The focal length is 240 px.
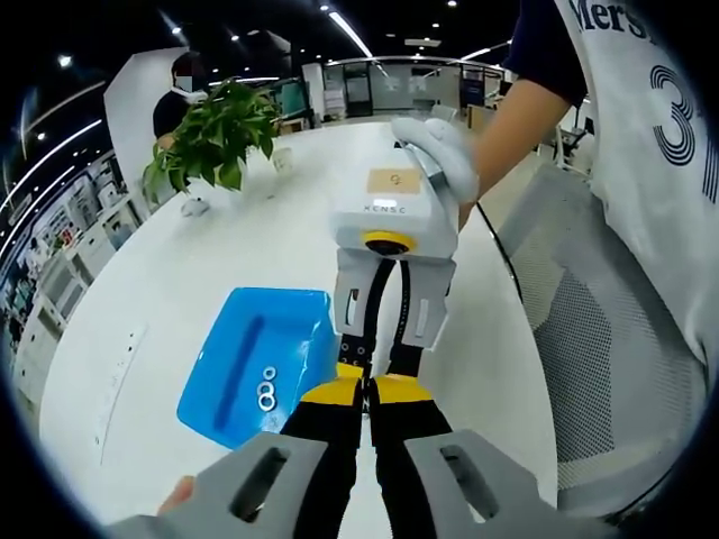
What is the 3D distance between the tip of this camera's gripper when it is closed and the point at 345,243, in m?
0.08

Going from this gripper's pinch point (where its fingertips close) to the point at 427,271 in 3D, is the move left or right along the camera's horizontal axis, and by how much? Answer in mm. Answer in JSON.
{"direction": "right", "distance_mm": 40}

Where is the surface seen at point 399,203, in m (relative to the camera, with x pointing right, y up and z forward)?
(0.016, 0.030, 0.105)

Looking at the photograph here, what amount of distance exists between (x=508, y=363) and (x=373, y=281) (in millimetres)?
174

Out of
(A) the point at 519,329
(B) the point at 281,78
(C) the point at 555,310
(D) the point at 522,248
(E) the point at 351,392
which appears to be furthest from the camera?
(B) the point at 281,78

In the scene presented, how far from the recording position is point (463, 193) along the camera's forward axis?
112mm

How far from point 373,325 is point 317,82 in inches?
281.56

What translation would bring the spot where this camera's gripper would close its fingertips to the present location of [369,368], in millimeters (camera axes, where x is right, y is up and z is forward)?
(0, -14, 48)

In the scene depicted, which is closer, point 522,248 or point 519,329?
point 519,329

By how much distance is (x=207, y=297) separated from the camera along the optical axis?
31.6 cm

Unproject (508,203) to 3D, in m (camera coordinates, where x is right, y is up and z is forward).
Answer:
(1.501, 0.694, 2.077)

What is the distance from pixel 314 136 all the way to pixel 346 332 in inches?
53.96

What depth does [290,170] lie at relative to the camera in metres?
0.69

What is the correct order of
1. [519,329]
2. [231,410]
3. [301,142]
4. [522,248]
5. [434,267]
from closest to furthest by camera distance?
[434,267], [231,410], [519,329], [522,248], [301,142]

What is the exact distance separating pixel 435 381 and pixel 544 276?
9.50 inches

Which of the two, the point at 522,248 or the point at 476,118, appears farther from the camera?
the point at 476,118

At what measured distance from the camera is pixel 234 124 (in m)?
0.39

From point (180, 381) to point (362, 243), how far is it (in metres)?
0.29

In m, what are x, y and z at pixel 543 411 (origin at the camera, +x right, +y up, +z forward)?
(0.179, -0.141, 0.154)

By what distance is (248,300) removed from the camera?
0.832 ft

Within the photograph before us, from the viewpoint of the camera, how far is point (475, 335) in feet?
0.77

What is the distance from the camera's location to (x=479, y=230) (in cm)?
37.8

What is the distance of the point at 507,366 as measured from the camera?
20.1 centimetres

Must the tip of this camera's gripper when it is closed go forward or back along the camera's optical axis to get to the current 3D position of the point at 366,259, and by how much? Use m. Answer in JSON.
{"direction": "forward", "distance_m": 0.056}

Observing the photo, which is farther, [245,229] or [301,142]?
[301,142]

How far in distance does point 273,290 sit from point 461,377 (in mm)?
215

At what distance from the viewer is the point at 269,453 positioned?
0.05m
